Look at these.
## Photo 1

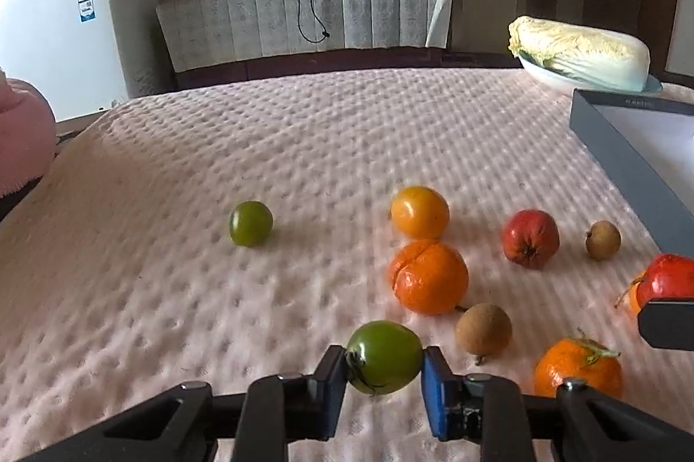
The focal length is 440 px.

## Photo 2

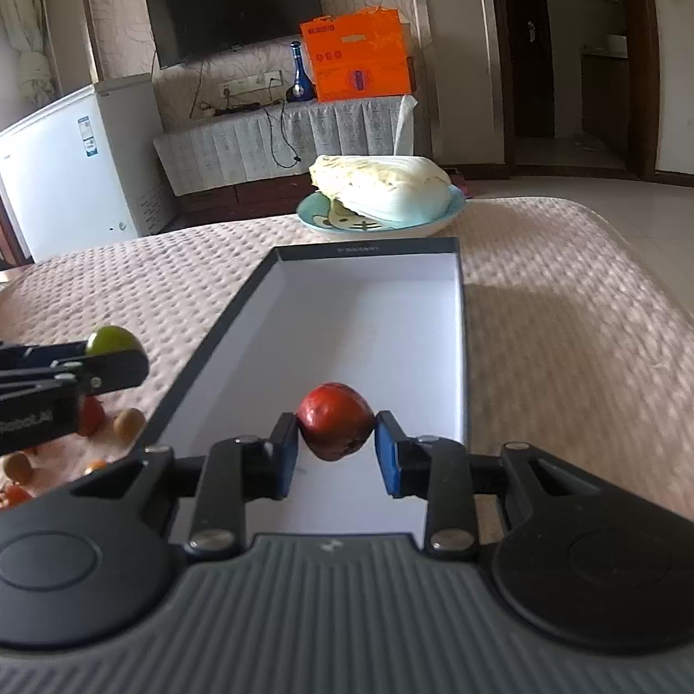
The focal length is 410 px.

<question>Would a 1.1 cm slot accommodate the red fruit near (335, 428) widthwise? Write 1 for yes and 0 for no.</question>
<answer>0</answer>
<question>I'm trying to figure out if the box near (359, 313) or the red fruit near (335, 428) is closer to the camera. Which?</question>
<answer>red fruit</answer>
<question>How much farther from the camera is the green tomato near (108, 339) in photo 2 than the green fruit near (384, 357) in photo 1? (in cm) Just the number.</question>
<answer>4.7</answer>
